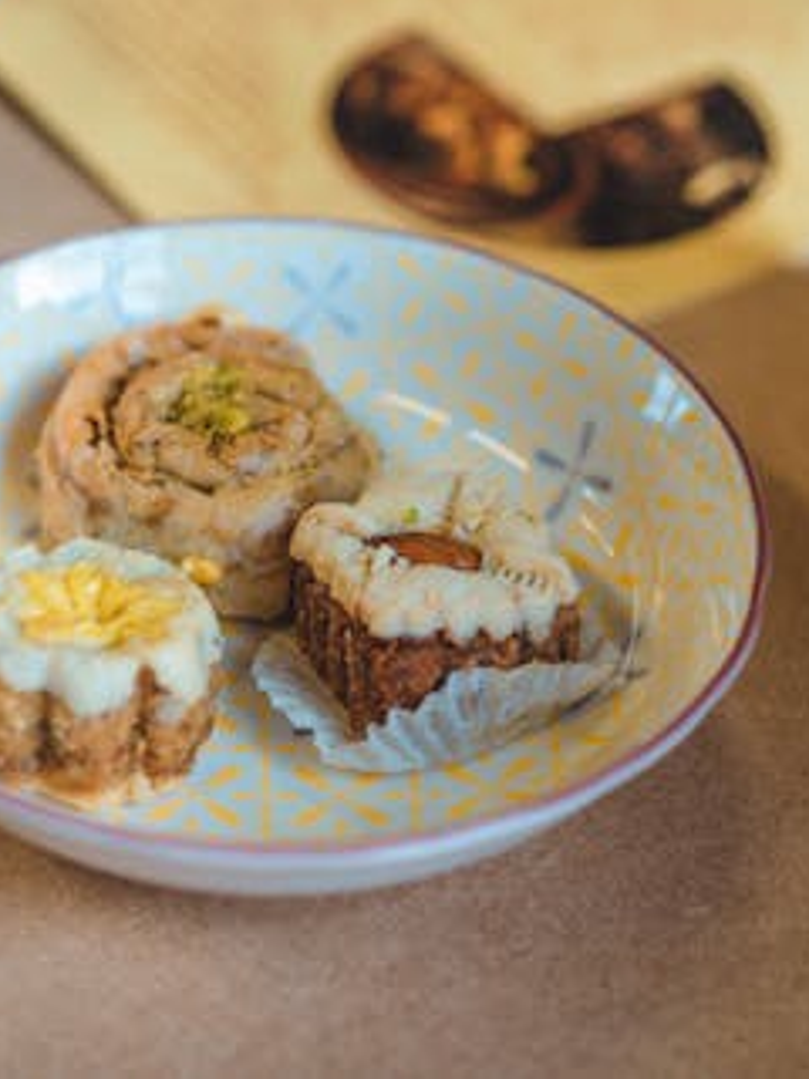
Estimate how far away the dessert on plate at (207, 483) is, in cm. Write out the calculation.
Opposite edges: (66, 374), (360, 494)
Actual span ~ 6.0 cm
Apparent span = sqrt((360 - 66)**2 + (494 - 374)**2) = 318 px
Focal length ~ 2080 px
Distance = focal length * actual span / apparent span = 2080 * 6.0 / 318 = 39.2 cm
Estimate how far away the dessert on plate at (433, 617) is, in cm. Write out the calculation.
Opposite edges: (294, 639), (555, 544)
Actual span ~ 4.8 cm
Apparent span = sqrt((555 - 294)**2 + (639 - 544)**2) = 278 px
Distance = focal length * actual span / apparent span = 2080 * 4.8 / 278 = 35.9 cm
